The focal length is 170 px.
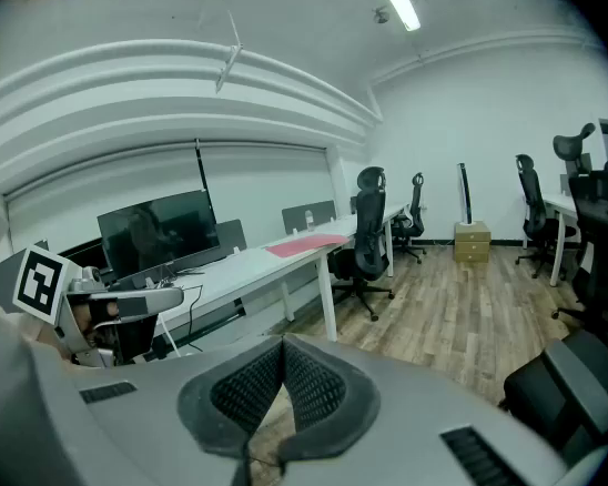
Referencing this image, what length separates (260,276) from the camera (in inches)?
26.46

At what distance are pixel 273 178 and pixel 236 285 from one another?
1.428m

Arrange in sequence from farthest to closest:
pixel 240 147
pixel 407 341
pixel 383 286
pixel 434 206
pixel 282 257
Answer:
pixel 434 206 → pixel 383 286 → pixel 240 147 → pixel 407 341 → pixel 282 257

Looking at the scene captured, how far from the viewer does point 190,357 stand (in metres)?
0.059

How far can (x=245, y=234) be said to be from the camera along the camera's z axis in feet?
4.933

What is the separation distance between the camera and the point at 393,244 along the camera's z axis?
274.8 cm

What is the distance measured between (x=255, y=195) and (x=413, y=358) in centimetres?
181.7

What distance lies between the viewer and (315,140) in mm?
1992

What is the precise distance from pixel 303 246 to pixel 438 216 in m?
2.580

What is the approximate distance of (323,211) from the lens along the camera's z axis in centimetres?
184.9

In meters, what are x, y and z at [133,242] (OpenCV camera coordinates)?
(-0.857, -0.012, 0.604)

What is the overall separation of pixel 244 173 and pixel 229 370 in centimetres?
170.7

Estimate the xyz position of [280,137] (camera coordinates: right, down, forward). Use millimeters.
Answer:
(-238, -1159, 1657)

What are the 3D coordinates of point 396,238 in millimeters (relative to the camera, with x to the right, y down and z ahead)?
(1558, -91, 2682)

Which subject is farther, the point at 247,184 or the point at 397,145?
the point at 397,145

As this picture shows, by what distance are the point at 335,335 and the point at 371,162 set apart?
9.445 ft

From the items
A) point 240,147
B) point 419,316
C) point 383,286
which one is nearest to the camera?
point 419,316

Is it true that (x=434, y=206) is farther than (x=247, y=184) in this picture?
Yes

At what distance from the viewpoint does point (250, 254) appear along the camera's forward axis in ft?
3.491

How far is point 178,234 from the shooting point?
30.24 inches

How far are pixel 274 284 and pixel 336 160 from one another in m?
1.889

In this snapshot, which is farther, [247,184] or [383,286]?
[383,286]

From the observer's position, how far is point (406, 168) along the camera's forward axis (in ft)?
8.013
